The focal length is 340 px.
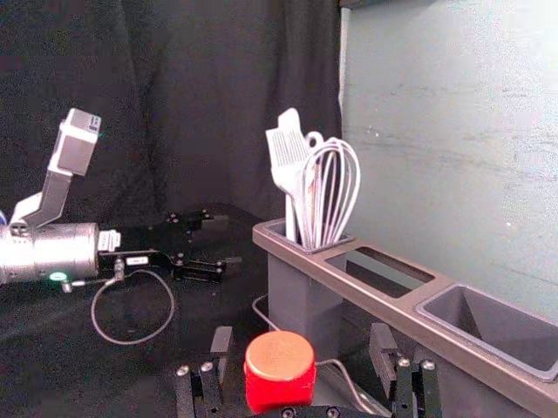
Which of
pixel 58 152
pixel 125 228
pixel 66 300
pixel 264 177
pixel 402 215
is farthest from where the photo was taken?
pixel 264 177

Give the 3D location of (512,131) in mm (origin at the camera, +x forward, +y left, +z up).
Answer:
(613, -421, 141)

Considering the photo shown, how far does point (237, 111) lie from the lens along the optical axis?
82.3 centimetres

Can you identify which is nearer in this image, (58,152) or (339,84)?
(58,152)

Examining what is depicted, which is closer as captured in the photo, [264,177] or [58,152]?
[58,152]

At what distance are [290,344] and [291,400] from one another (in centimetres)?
2.1

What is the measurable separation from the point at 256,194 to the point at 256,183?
0.103 feet

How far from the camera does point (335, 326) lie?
0.30 metres

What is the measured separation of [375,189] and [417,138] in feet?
0.56

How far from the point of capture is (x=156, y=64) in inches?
27.99

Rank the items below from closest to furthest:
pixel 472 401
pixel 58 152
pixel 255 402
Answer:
pixel 255 402 < pixel 472 401 < pixel 58 152

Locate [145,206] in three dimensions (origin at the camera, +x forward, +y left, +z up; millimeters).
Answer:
(785, 305, 7)

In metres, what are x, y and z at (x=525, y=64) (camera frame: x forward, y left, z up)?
(0.578, -0.419, 0.248)

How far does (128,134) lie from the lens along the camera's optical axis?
2.344ft

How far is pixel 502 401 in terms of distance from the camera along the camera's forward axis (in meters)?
0.16

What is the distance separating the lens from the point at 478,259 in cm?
70.6

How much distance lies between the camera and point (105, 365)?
36.2cm

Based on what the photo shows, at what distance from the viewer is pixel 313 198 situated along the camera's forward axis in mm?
283

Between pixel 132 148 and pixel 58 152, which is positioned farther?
pixel 132 148

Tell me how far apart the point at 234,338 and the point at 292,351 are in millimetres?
276

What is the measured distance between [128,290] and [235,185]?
453 millimetres

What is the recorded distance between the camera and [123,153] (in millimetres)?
721

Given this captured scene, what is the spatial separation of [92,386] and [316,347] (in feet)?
0.75
